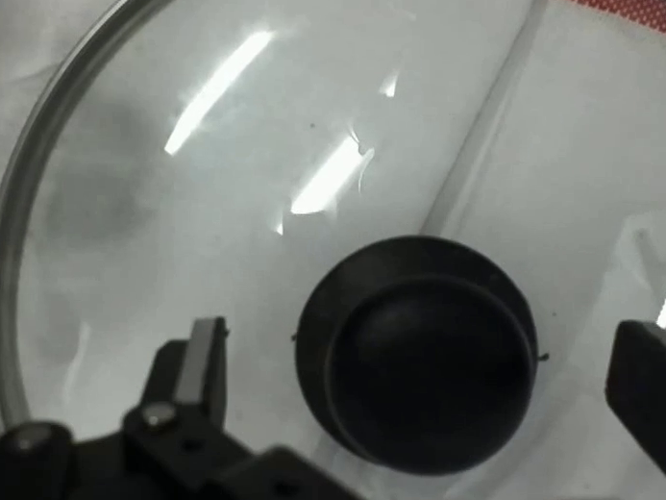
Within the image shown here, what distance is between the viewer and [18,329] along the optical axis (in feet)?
0.692

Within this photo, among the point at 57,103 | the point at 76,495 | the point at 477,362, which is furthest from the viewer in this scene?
the point at 57,103

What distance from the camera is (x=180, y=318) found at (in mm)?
211

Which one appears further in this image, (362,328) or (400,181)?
(400,181)

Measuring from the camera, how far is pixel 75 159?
206mm

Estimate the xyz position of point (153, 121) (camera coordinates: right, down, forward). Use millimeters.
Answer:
(-53, -38, 206)

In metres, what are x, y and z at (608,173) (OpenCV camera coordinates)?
(0.078, -0.022, 0.208)

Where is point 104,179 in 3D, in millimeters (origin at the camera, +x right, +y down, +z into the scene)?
(-68, -21, 207)

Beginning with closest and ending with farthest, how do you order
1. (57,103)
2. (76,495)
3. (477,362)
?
1. (76,495)
2. (477,362)
3. (57,103)

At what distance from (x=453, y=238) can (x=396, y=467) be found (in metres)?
0.074

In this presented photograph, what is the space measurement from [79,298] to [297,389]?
0.237 feet

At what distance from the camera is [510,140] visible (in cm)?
20.7

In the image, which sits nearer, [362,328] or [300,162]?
[362,328]

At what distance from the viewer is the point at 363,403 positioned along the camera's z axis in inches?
6.19

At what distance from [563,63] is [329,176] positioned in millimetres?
73

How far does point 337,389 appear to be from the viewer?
0.516 feet

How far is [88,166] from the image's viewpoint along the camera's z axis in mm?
207

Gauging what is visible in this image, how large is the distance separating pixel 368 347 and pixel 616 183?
98 millimetres

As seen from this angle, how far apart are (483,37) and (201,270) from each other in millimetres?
106

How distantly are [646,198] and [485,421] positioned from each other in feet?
0.299

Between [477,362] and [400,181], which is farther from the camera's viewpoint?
[400,181]

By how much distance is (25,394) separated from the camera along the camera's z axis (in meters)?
0.213

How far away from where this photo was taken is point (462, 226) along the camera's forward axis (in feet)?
0.685
